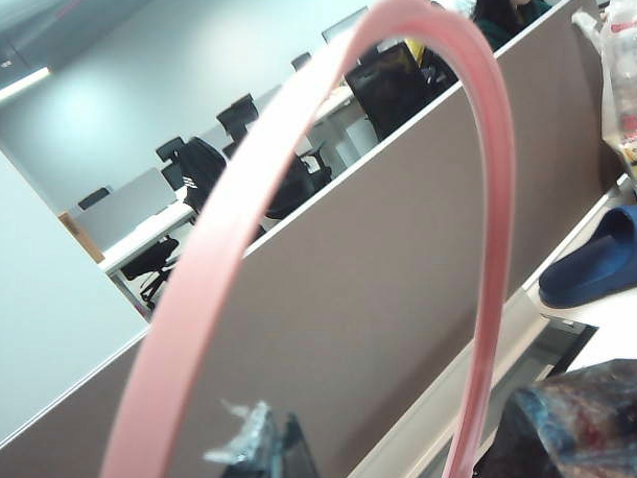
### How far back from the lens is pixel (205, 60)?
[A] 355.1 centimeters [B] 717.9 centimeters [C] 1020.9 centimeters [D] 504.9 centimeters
[D]

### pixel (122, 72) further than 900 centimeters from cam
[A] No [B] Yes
[A]

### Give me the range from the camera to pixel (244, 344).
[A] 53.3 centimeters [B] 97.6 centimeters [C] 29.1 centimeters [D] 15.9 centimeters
[A]

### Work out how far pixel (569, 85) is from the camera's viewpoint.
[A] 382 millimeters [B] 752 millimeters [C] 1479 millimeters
[B]

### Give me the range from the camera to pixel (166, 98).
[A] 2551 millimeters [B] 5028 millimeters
[B]

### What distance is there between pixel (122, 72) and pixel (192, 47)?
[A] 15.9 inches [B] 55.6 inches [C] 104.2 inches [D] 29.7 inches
[D]

